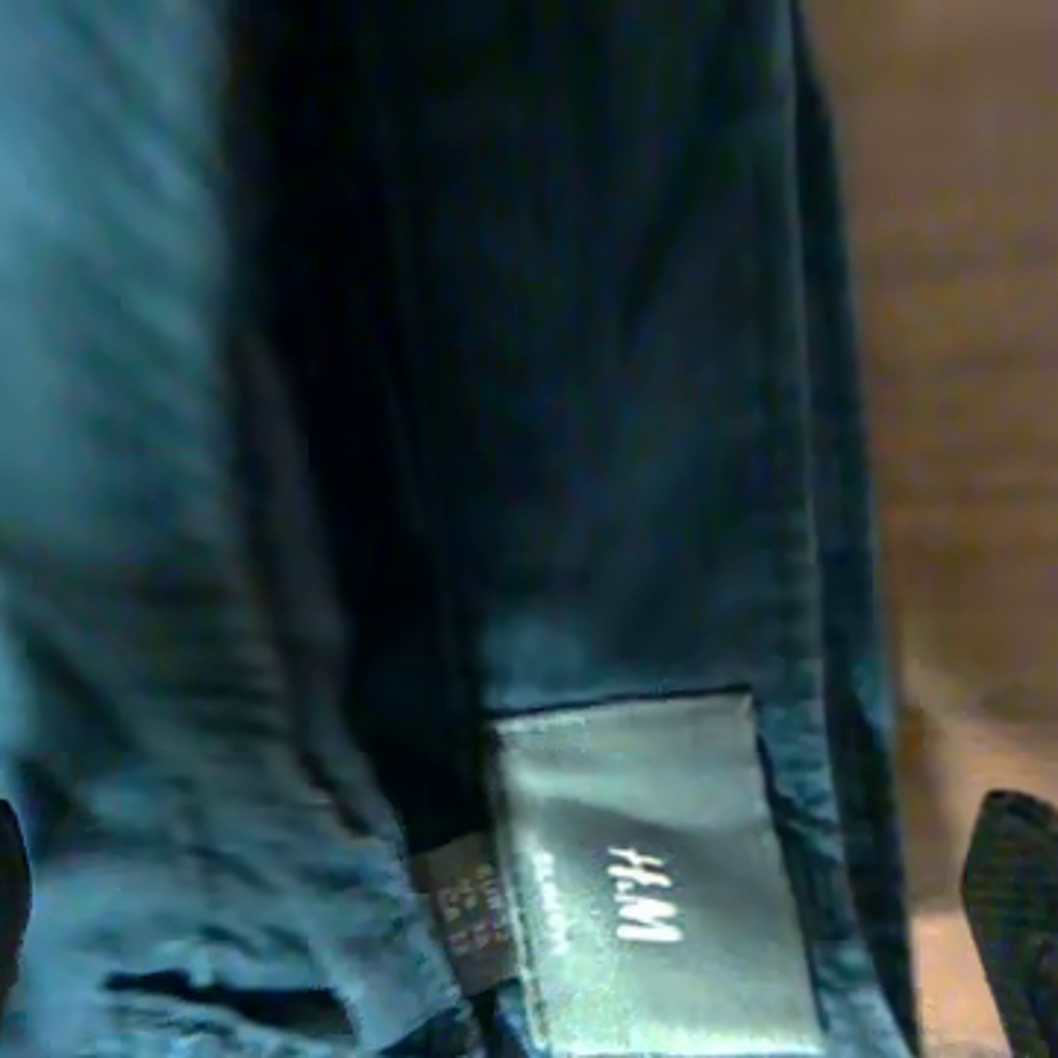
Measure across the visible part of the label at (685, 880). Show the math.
Physical span ≈ 3.5 cm
Edge pixels: (509, 912), (784, 863)
Span in pixels = √((784 - 509)² + (912 - 863)²) = 279 px
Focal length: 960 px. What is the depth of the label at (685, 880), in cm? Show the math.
Depth = focal length · physical span / span in pixels = 960 · 3.5 / 279 = 12.0 cm
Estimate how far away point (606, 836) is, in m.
0.119
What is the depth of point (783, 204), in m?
0.102
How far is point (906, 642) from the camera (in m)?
0.110
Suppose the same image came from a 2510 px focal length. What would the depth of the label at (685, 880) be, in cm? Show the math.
Depth = focal length · physical span / span in pixels = 2510 · 3.5 / 279 = 31.5 cm
